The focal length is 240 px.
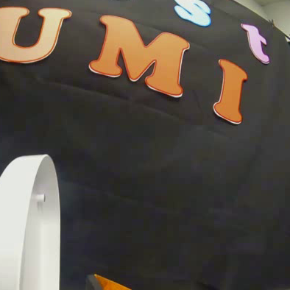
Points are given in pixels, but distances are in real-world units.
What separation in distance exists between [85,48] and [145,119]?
416 millimetres

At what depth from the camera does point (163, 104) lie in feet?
3.355

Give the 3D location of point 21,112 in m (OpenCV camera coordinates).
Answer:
(-0.498, -0.170, 0.884)

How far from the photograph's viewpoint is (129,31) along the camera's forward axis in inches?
38.19

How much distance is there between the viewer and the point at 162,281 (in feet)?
3.648

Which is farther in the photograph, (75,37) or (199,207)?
(199,207)

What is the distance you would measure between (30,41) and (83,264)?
1.231m

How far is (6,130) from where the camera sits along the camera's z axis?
0.877 m

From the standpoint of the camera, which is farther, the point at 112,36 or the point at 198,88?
the point at 198,88

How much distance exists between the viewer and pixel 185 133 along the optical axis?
105.5cm

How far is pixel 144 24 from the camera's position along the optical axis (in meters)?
0.989

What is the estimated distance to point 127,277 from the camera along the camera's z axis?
1067mm

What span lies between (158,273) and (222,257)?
1.324 feet

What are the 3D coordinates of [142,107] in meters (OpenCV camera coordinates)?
(-0.001, -0.180, 0.999)

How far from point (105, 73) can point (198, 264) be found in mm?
1162

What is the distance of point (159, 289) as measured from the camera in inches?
43.92

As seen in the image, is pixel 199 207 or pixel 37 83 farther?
pixel 199 207
